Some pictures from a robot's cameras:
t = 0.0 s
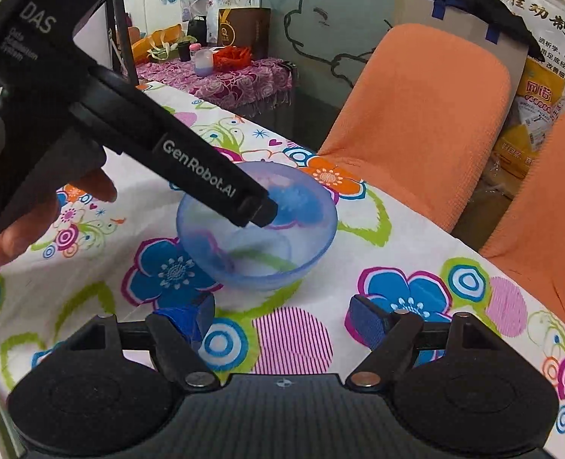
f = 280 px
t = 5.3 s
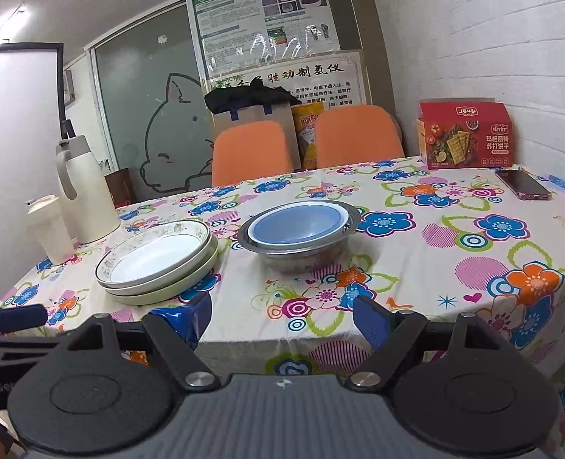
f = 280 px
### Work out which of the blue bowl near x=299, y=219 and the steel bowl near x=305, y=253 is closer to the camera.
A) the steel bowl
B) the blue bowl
A) the steel bowl

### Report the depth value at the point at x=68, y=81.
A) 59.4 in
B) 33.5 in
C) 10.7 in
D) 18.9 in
A) 59.4 in

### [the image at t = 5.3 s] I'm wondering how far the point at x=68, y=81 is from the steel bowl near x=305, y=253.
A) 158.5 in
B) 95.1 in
B) 95.1 in

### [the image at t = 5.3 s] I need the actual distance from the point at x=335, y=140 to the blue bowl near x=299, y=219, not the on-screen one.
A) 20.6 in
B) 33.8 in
B) 33.8 in

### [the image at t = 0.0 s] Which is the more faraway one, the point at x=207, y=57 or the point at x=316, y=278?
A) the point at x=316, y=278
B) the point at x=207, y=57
B) the point at x=207, y=57

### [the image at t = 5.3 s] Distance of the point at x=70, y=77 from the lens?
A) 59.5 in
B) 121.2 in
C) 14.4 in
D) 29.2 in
A) 59.5 in

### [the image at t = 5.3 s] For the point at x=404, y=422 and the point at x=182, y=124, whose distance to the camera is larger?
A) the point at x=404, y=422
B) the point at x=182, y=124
B) the point at x=182, y=124

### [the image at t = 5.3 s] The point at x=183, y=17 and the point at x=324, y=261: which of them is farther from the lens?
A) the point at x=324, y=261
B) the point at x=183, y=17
B) the point at x=183, y=17

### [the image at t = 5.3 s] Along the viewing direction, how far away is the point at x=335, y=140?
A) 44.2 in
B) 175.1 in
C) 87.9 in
A) 44.2 in

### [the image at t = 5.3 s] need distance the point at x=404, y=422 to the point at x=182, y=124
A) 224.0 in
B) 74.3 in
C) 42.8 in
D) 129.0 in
B) 74.3 in

